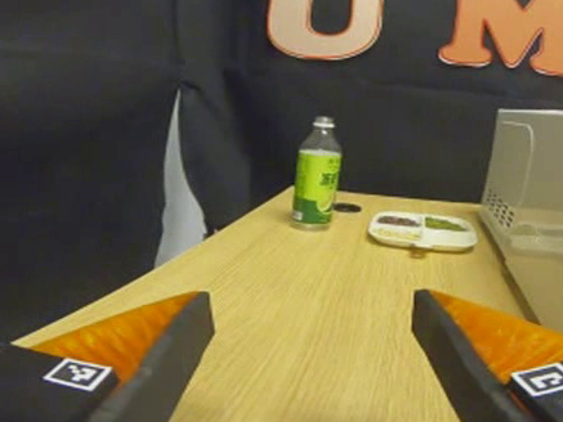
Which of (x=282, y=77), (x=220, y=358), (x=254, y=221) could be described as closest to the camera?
(x=220, y=358)

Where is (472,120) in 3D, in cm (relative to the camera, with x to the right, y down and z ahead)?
(43.5, -22.2, 84.5)

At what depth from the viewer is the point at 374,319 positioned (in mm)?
381

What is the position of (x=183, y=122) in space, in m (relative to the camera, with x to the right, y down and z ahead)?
(-0.274, -0.269, 1.092)

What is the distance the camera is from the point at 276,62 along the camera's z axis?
3.144ft

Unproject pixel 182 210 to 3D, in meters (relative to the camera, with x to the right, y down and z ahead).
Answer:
(-0.298, 0.004, 1.220)

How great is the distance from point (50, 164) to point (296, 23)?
2.229ft

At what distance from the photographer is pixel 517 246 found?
17.90 inches

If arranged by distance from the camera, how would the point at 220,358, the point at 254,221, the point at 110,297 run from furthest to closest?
the point at 254,221 > the point at 110,297 > the point at 220,358

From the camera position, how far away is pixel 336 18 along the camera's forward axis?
865 millimetres

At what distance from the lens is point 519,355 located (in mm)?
98

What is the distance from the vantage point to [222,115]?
1.092 meters

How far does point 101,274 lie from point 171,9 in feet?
2.690

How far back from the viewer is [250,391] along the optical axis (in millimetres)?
264

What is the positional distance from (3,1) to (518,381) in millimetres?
833

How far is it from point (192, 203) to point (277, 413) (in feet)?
3.318

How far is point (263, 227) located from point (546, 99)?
0.714 m

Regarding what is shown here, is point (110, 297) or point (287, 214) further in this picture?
point (287, 214)

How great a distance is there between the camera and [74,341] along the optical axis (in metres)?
0.111

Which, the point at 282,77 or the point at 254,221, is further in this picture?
the point at 282,77

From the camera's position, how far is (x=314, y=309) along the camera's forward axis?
1.299 ft

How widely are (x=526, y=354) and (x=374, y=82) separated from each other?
2.934 ft

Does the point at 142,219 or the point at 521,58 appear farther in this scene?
the point at 142,219
